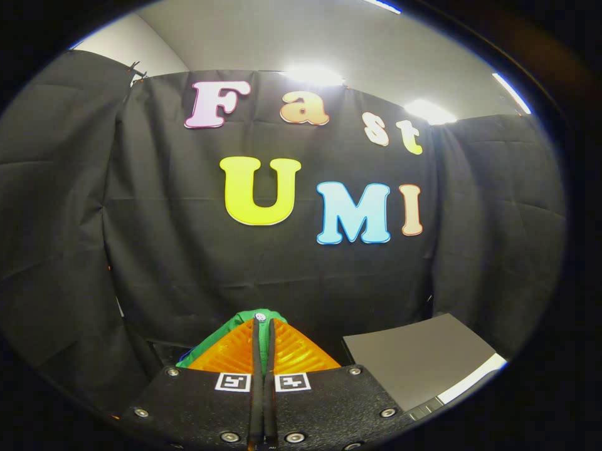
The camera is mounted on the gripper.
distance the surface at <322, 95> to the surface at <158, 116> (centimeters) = 78.0
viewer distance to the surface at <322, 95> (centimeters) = 85.2
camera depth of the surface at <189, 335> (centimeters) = 66.5
